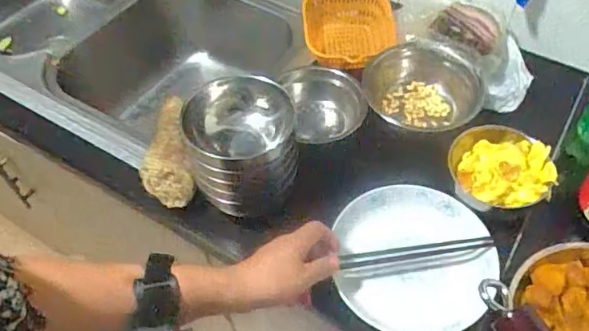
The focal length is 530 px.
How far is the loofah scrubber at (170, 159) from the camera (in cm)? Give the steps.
Opposite edges: (167, 98), (184, 207)
Real size ≈ 14.3 cm
Size in the image = √((184 − 167)² + (207 − 98)²) = 110 px
Depth = focal length × real size ÷ size in the image = 530 × 14.3 ÷ 110 = 68.9 cm
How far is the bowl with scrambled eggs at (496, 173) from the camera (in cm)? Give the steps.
Opposite edges: (448, 168), (556, 168)
Real size ≈ 14.0 cm
Size in the image = 556 − 448 = 108 px
Depth = focal length × real size ÷ size in the image = 530 × 14.0 ÷ 108 = 68.7 cm
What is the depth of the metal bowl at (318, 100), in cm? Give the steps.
Opposite edges: (310, 65), (333, 143)
Real size ≈ 11.9 cm
Size in the image = √((333 − 310)² + (143 − 65)²) = 81 px
Depth = focal length × real size ÷ size in the image = 530 × 11.9 ÷ 81 = 77.9 cm
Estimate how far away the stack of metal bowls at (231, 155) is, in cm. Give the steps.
Opposite edges: (239, 74), (239, 218)
Real size ≈ 16.9 cm
Size in the image = 218 − 74 = 144 px
Depth = focal length × real size ÷ size in the image = 530 × 16.9 ÷ 144 = 62.2 cm
